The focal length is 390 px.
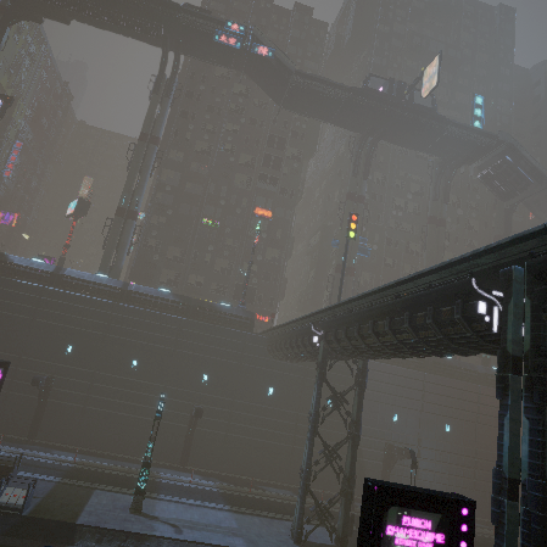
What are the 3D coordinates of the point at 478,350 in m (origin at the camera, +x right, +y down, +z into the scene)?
(6.83, 2.61, 13.71)

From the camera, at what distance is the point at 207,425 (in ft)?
107

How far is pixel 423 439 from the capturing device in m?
37.5

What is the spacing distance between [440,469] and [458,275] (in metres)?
31.6

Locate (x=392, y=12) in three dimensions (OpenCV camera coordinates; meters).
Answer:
(18.11, -40.13, 62.75)

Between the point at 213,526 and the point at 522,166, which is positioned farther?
the point at 522,166

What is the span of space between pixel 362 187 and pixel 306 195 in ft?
77.6

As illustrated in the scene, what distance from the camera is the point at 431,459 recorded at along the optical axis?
37254 mm

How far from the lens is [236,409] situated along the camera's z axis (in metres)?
33.6

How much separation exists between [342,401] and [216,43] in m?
38.4

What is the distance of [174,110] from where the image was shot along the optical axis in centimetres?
5446

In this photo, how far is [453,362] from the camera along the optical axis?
41.2 meters

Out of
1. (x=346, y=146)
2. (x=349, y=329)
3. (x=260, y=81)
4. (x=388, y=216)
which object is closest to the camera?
(x=349, y=329)

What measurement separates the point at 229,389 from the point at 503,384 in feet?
86.5

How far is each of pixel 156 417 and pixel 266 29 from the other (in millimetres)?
55436

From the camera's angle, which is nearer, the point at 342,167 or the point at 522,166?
the point at 522,166

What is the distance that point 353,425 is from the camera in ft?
74.2

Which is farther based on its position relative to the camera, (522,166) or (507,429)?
(522,166)

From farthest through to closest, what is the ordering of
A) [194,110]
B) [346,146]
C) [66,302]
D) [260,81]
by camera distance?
[346,146] > [194,110] > [260,81] > [66,302]

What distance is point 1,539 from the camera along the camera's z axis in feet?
47.6

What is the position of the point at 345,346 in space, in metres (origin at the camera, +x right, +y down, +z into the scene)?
(3.70, 3.87, 20.82)

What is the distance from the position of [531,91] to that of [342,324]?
7240 cm

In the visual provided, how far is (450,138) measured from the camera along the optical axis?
4596 centimetres
